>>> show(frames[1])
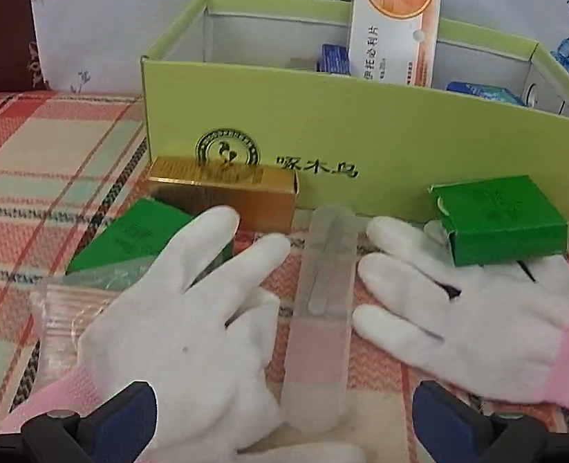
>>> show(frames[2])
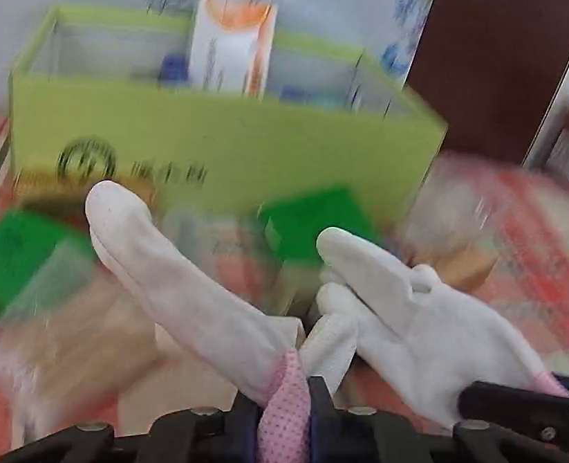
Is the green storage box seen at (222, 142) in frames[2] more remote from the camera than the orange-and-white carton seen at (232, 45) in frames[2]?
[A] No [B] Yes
A

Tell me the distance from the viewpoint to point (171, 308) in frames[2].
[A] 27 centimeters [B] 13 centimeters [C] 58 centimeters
B

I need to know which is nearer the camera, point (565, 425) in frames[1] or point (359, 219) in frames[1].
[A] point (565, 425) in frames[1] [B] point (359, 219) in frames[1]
A

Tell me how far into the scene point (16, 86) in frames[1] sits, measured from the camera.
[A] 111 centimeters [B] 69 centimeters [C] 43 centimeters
C

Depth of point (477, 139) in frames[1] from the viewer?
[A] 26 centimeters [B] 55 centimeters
A

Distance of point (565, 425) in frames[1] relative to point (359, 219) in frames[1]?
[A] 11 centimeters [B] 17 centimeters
B

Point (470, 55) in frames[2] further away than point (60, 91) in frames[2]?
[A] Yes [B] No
A

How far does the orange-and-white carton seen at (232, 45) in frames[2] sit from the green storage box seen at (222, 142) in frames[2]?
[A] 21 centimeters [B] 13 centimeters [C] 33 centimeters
B

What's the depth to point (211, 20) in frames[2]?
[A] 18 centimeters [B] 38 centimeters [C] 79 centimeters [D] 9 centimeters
B

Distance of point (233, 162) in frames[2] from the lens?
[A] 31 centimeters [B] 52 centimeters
A

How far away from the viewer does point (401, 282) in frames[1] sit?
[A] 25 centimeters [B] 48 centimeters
A

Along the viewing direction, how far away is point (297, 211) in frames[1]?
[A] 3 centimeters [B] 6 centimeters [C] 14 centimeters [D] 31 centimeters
D

